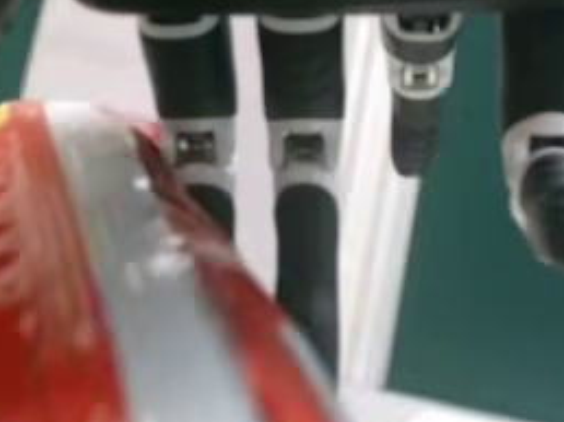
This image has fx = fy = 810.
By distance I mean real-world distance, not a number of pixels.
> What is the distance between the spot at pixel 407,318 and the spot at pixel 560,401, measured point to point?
15.7 centimetres.
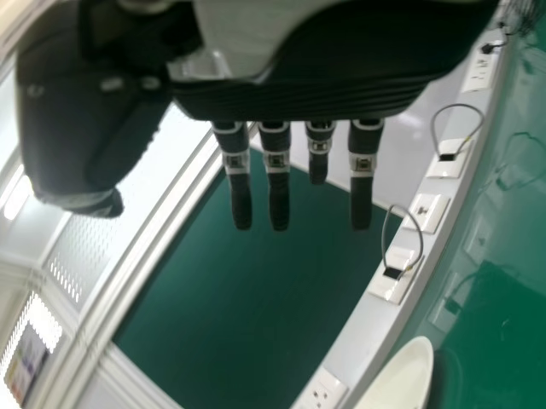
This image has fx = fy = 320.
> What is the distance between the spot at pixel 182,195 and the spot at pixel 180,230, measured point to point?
9.9 centimetres.
